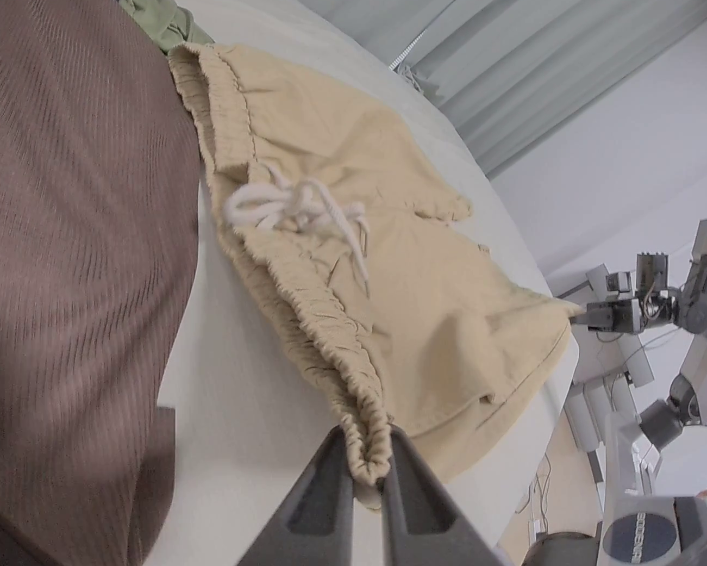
pixel (282, 81) further from lens than pixel (577, 380)
Return JSON.
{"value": false}
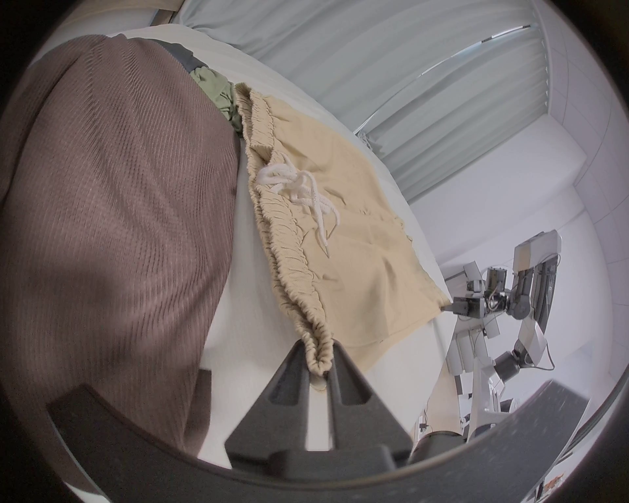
pixel (196, 196) further from lens than pixel (277, 335)
Return JSON.
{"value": false}
